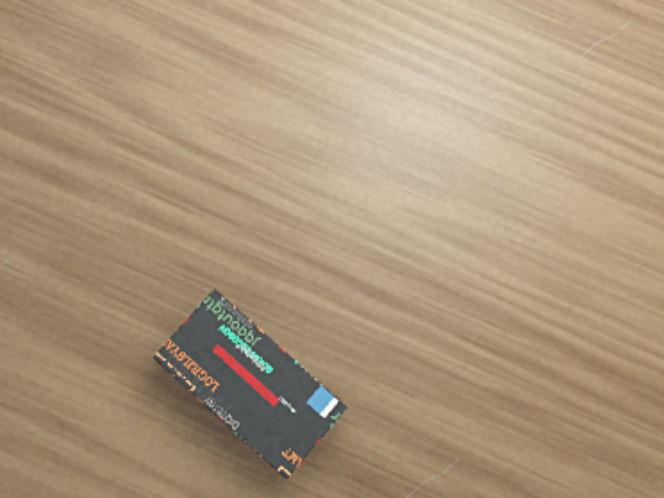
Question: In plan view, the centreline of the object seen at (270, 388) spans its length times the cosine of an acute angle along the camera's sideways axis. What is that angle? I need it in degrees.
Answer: 41 degrees.

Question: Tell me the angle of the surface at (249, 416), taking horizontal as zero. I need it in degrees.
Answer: 0 degrees.

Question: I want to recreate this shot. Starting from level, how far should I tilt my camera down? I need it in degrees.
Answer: 82 degrees.

